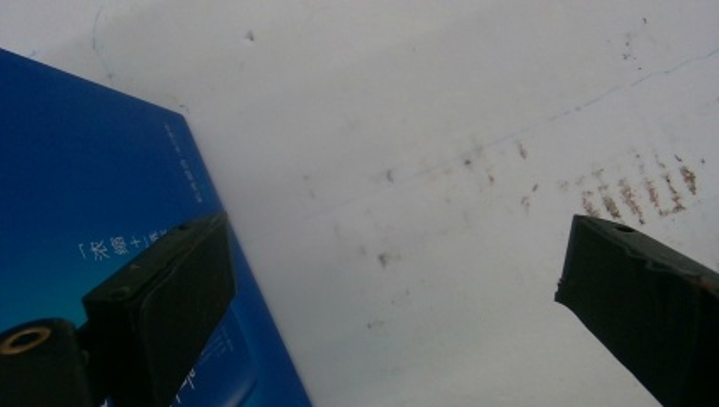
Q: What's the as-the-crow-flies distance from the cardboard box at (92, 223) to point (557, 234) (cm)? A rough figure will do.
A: 23
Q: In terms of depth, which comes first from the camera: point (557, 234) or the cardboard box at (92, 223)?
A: cardboard box at (92, 223)
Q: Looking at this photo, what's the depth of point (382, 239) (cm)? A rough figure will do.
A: 22
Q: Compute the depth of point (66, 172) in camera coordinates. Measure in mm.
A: 125
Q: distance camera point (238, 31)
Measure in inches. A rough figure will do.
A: 9
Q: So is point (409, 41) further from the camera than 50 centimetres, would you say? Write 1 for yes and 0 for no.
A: 0
